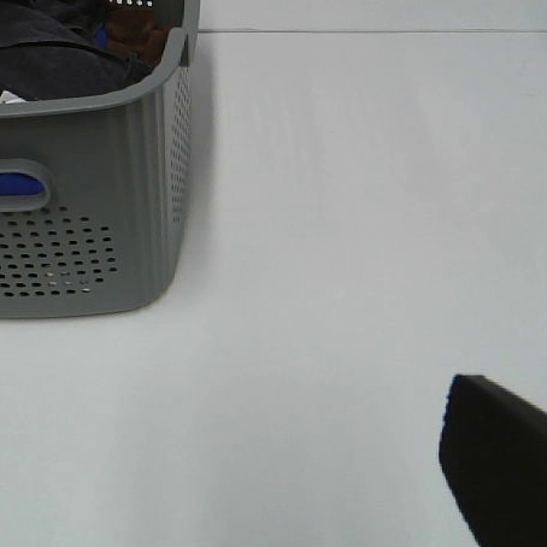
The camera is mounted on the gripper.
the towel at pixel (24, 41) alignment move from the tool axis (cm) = 14 left, then 7 up
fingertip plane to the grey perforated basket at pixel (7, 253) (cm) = 25
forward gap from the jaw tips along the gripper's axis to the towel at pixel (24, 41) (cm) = 41
